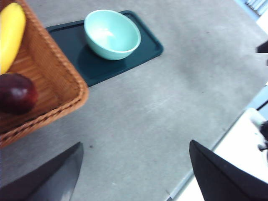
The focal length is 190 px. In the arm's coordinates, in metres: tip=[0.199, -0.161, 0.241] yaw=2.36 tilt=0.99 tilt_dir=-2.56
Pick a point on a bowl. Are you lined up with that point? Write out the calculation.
Bowl: pixel (112, 34)
Where the gripper would land if it went straight down: (94, 196)
Error right in the picture ≈ -0.006 m (measured parallel to the ground, though from here the point appears right of the landing spot)
Error up in the picture ≈ 0.352 m
Picture right, in the arm's axes = (cos(yaw), sin(yaw)) = (cos(2.36), sin(2.36)) = (-0.710, 0.704)
Picture up, in the arm's axes = (-sin(yaw), cos(yaw)) = (-0.704, -0.710)
Move = error right × picture right + error up × picture up = -0.006 × (-0.710, 0.704) + 0.352 × (-0.704, -0.710) = (-0.244, -0.254) m
Goal = tip + move = (0.199, -0.161) + (-0.244, -0.254) = (-0.045, -0.415) m
Distance to move = √((-0.244)² + (-0.254)²) = 0.352 m
Lined up (within 0.02 m)? 0.352 ≥ 0.02, so no
